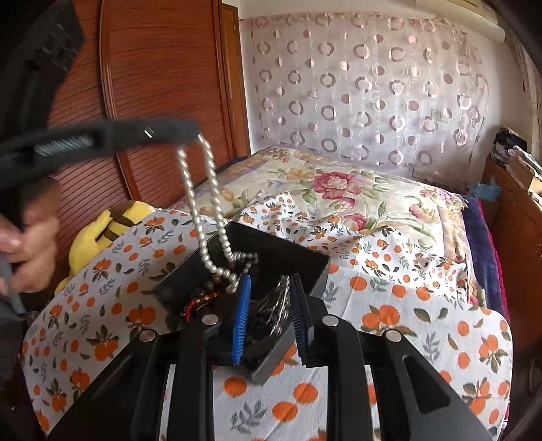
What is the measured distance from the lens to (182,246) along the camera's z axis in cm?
30.8

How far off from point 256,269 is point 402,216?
0.78 m

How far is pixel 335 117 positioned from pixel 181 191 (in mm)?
1491

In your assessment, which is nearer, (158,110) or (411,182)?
(158,110)

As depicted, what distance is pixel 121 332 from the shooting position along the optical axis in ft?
0.61

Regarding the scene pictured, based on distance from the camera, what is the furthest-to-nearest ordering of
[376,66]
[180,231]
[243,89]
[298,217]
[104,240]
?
[243,89] > [376,66] > [298,217] > [104,240] > [180,231]

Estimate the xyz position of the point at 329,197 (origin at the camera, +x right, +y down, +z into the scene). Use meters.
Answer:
(0.269, -0.140, 0.915)

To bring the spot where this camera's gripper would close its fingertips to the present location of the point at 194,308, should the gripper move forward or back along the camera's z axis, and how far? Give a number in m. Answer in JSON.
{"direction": "forward", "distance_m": 0.064}

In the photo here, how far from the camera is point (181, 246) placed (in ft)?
1.01

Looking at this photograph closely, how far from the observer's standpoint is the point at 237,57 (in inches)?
62.08

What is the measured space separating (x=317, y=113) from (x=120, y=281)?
198.9cm

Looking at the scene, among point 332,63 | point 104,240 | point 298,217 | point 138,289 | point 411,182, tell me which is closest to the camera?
point 138,289

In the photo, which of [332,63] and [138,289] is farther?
[332,63]

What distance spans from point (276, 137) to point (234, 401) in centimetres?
224.1

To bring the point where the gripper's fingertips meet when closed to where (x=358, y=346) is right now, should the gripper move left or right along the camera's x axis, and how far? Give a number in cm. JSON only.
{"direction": "right", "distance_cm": 2.9}

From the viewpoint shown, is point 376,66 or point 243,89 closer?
point 376,66

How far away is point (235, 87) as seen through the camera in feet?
5.65

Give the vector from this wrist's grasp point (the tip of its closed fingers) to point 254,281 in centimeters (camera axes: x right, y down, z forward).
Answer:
(-1.8, 2.3, 10.3)

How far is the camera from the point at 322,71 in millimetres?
1440

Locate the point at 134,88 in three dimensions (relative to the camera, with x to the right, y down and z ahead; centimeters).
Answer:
(-57.2, -59.2, 58.8)

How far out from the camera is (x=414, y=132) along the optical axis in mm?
1350

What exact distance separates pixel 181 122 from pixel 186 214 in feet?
0.95

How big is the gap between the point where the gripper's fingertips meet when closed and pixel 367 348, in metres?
0.08

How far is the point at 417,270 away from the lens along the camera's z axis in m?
0.51

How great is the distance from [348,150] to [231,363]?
6.696ft

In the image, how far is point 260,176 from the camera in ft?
3.46

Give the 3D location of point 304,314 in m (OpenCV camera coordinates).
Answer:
(0.015, 0.036, 0.082)
